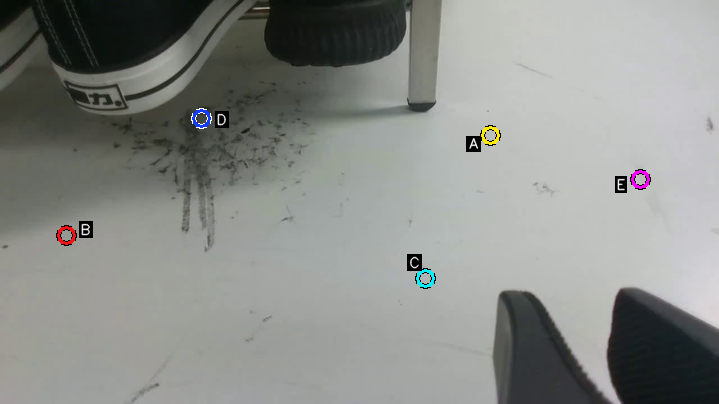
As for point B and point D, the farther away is point D.
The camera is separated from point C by 11 inches.
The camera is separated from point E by 13 inches.
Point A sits 14 inches from the camera.
